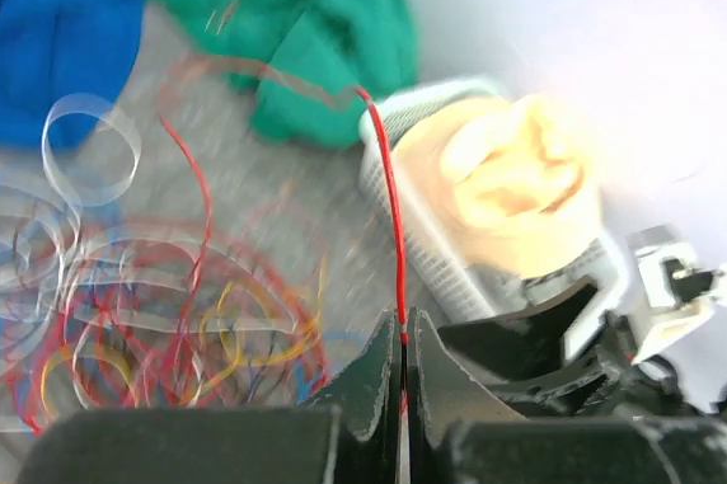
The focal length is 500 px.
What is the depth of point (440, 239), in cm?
51.7
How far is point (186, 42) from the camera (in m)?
0.58
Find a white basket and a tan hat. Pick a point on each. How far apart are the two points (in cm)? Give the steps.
White basket: at (468, 295), depth ~ 54.1 cm
Tan hat: at (507, 187), depth ~ 58.0 cm
Difference across the image ~ 13.3 cm
Depth difference = 58.0 - 54.1 = 3.9 cm
Total distance = sqrt(difference across the image**2 + depth difference**2) = sqrt(13.3**2 + 3.9**2) = 13.9 cm
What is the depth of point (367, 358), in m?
0.10
